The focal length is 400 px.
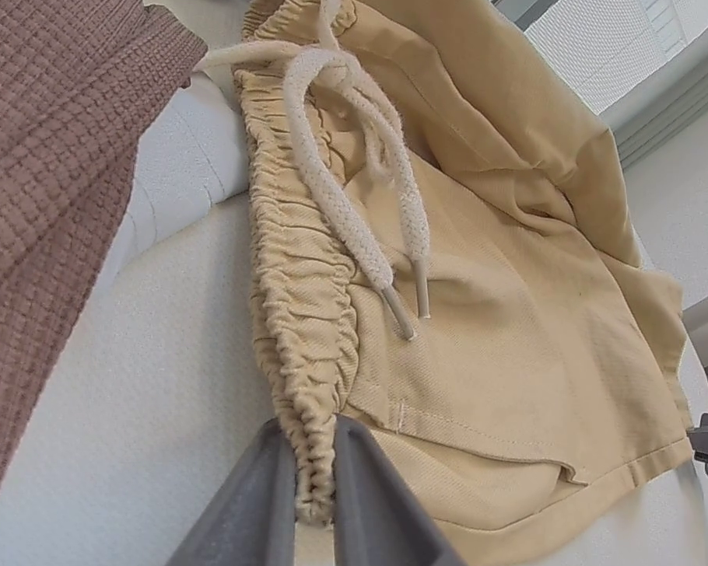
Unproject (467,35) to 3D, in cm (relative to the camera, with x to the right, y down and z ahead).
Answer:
(4.5, -9.0, 13.0)

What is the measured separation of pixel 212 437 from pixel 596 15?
5.841ft

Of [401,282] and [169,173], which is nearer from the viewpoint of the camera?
[169,173]

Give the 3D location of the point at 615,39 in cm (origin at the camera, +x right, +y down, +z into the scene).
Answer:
(108.7, -92.0, 128.5)

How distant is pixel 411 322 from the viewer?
12.0 centimetres

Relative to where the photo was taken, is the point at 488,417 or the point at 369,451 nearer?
the point at 369,451

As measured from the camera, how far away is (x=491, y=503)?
112 millimetres

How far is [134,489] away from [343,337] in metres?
0.055

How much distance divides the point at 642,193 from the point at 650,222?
0.494 feet

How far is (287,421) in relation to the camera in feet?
0.260

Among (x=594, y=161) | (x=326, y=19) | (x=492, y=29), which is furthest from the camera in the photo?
(x=594, y=161)

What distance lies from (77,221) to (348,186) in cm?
8.2

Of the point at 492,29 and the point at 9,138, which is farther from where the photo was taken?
the point at 492,29

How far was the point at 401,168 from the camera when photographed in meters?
0.119

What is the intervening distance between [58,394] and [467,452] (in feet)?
0.347

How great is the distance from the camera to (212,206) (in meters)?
0.101

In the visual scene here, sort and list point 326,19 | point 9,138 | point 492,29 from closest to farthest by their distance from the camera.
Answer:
point 9,138
point 326,19
point 492,29

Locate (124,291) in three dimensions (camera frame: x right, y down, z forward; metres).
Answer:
(-0.048, 0.003, 0.078)

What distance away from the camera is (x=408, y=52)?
0.440 feet

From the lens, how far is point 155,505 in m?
0.065

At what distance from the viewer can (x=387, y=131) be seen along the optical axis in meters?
0.121

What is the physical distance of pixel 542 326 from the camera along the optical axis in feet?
0.550

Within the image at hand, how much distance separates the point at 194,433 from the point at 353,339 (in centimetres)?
4.3
